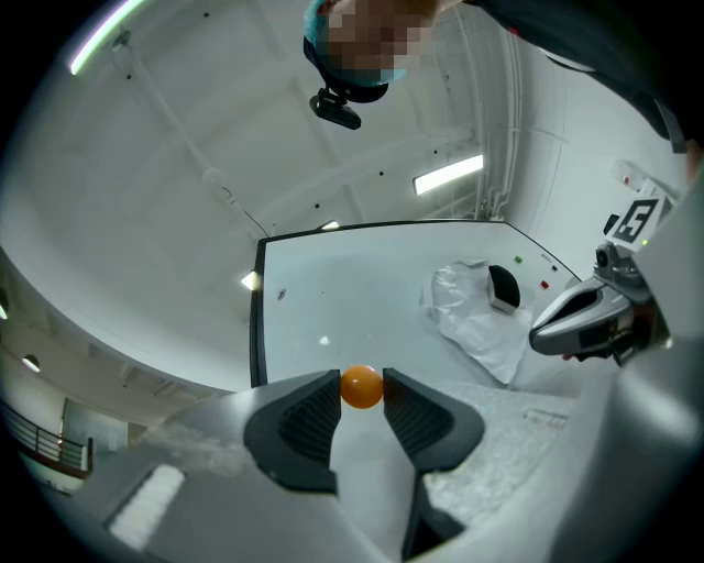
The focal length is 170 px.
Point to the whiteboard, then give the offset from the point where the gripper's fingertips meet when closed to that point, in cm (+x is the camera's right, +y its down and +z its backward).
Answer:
(362,297), offset (0.4, -2.9, -16.1)

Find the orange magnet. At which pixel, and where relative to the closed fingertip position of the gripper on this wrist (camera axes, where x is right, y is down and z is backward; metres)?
(360, 388), offset (-0.005, 0.016, 0.012)

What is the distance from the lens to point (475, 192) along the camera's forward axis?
2.71 metres

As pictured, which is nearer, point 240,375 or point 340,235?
point 340,235

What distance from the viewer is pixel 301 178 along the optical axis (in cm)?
193.9

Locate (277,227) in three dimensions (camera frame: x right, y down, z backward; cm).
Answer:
(-112.7, -81.8, -222.8)

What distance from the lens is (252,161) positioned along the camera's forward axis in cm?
156.8

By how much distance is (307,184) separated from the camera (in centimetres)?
201.4

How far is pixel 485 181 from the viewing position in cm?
230.6

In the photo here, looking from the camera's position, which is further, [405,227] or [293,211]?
[293,211]

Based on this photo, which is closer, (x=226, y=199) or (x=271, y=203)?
(x=226, y=199)

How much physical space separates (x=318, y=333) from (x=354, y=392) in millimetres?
132

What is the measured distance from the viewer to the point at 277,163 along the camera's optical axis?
5.585 feet

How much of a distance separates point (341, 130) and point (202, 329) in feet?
12.93

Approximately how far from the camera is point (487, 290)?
292 mm

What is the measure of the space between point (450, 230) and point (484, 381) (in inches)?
19.50

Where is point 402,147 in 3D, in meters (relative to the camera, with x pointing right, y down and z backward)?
(0.709, -2.042, -2.048)

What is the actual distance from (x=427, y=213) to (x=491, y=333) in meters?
3.36

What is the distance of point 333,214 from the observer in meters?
2.44
